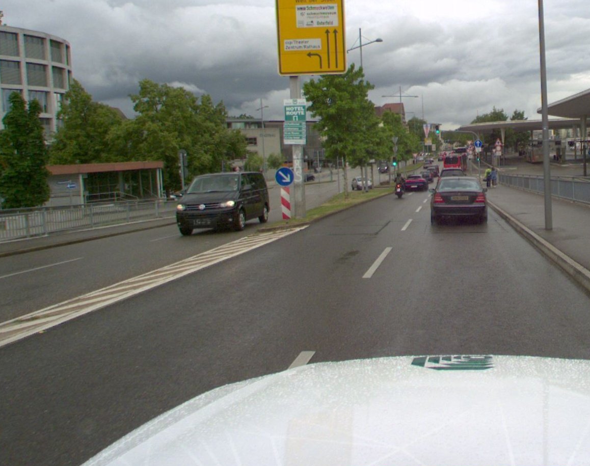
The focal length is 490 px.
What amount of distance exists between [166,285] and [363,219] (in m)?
9.37

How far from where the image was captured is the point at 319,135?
26.7m

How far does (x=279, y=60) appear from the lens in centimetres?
1685

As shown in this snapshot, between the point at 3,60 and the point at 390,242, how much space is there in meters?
77.7

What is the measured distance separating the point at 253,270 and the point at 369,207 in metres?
14.5

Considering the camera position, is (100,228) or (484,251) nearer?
(484,251)

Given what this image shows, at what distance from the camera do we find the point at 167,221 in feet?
83.8

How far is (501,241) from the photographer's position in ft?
33.0

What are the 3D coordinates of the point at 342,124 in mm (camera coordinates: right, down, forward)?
(2576, -5799, 26865)

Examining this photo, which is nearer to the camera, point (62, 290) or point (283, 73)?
point (62, 290)

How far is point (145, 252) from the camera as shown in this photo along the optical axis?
1329 centimetres

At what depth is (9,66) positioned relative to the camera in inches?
2976

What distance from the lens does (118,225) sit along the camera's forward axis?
953 inches

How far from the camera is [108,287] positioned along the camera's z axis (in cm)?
872

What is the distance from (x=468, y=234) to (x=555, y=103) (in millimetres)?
35304

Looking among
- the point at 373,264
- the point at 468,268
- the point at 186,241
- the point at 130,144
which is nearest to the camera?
the point at 468,268

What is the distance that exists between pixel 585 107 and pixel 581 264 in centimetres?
3755

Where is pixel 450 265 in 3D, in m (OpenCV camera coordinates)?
(2.50, 0.56, 7.83)

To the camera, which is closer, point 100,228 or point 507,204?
point 507,204

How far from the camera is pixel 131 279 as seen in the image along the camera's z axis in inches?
361

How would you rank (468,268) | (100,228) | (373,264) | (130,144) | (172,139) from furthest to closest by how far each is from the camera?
(130,144) > (172,139) > (100,228) > (373,264) > (468,268)

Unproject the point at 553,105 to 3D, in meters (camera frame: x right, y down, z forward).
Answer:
(23.01, -11.11, 39.56)

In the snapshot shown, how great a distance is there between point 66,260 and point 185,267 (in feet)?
15.7
